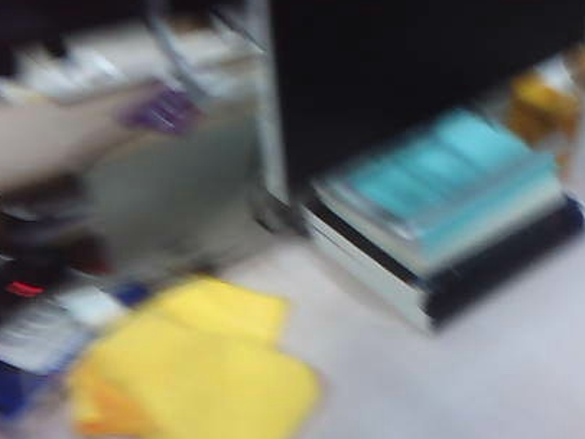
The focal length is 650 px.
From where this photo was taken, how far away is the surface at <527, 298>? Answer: about 739 millimeters
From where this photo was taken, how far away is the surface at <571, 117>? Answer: about 850 millimeters
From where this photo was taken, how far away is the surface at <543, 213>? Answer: about 793 millimeters
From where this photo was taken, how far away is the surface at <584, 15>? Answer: about 788 millimeters
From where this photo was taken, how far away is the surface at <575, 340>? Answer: about 683 millimeters
